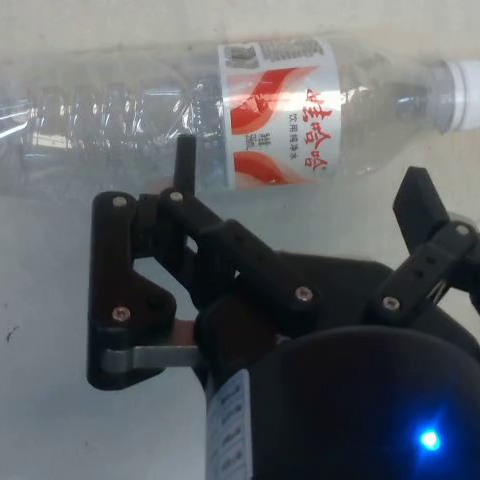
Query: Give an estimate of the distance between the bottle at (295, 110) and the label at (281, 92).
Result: 0.009 m
